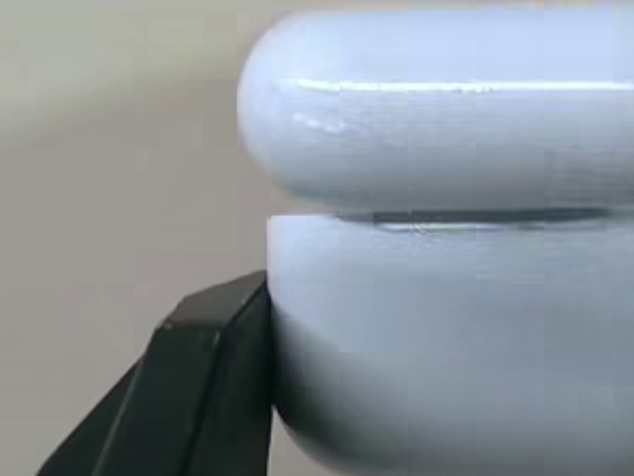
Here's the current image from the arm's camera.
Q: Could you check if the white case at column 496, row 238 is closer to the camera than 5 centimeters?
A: no
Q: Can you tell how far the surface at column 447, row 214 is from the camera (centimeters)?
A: roughly 8.1 centimeters
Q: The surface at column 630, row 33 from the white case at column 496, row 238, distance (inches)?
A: roughly 0.9 inches
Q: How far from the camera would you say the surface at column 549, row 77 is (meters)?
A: roughly 0.073 meters
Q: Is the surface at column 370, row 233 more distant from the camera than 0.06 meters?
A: yes
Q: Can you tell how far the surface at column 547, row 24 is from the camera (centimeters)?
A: roughly 7.6 centimeters
